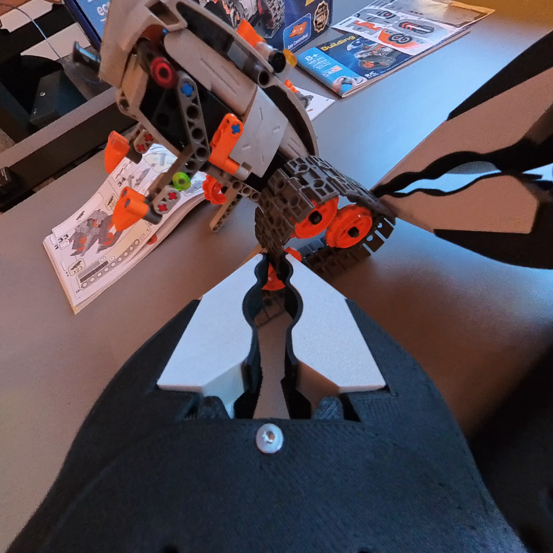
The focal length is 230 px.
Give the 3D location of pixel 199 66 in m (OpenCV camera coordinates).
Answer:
(-0.030, -0.082, 0.091)

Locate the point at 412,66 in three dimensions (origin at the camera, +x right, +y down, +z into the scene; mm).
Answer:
(165, -254, 282)

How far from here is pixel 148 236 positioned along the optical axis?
234 millimetres

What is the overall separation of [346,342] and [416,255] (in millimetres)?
141

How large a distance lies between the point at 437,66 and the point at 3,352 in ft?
1.81

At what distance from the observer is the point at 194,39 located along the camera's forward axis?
0.09 meters

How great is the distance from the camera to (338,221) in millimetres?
155

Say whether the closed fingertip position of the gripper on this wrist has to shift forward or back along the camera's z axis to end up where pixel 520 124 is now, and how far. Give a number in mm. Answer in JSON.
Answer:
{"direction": "back", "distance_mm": 55}

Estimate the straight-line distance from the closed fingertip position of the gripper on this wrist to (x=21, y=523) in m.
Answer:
0.25

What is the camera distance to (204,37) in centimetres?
8.9

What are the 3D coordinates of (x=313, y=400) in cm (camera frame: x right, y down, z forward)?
(1.2, 3.9, 7.3)

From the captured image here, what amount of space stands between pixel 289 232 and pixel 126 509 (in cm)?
10.7

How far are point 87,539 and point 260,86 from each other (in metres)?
0.15

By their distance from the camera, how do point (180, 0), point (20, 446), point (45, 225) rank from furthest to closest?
point (45, 225) → point (20, 446) → point (180, 0)

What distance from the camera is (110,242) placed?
0.821 ft

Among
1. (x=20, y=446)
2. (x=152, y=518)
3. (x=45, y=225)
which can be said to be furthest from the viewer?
(x=45, y=225)

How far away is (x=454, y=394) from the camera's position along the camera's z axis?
14.0cm

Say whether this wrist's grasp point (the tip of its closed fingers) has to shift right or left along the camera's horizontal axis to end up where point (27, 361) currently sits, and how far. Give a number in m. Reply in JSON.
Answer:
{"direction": "left", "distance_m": 0.223}

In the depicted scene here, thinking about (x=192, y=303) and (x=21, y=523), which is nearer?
(x=192, y=303)

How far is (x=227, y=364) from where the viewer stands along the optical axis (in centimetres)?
7.0

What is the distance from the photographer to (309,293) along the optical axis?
99mm

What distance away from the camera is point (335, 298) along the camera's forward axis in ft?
0.31

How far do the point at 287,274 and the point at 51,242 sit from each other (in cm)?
31.0

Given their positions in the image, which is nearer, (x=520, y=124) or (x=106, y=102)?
(x=520, y=124)

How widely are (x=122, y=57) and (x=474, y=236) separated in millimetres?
172

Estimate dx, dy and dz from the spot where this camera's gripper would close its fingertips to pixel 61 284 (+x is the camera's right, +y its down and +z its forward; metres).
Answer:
(-0.223, 0.023, 0.089)
